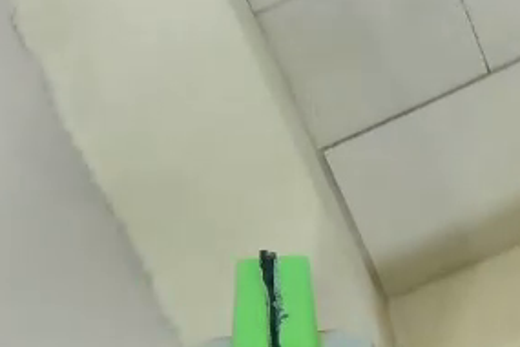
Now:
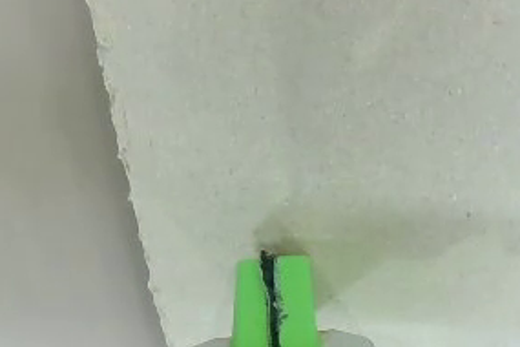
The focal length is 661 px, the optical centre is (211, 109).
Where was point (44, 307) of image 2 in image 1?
[62, 246]
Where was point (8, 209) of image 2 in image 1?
[25, 182]
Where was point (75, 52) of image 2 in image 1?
[35, 75]
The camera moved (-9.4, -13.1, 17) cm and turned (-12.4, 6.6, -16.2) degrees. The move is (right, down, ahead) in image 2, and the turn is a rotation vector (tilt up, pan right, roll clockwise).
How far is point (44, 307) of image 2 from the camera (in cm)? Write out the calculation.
In image 1: (62, 246)
Lens distortion: too large to triangulate
Depth ≈ 28.7 cm
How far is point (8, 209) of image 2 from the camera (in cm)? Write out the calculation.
In image 1: (25, 182)
Lens distortion: too large to triangulate
Depth ≈ 26.4 cm
